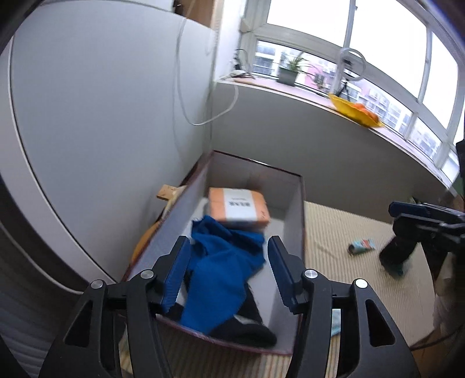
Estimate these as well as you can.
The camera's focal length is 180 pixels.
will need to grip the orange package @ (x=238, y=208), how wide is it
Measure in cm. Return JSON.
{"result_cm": 11.0}
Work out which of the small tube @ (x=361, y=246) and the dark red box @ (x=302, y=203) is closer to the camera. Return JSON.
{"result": "dark red box"}
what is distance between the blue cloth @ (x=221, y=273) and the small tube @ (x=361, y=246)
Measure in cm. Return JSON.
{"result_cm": 33.4}
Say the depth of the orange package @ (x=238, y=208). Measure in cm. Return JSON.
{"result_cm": 31.4}
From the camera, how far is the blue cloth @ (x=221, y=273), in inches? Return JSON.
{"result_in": 8.1}
